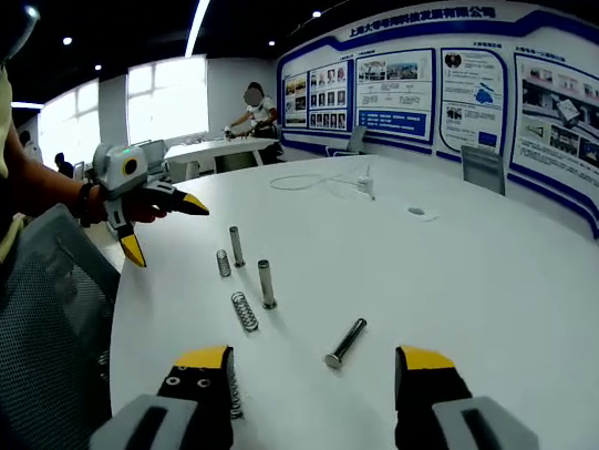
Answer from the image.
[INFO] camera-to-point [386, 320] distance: 21.9 centimeters.
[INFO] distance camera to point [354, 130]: 277.1 centimeters.
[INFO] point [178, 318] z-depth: 22.7 centimeters.
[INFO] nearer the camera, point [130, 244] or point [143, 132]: Point [130, 244].
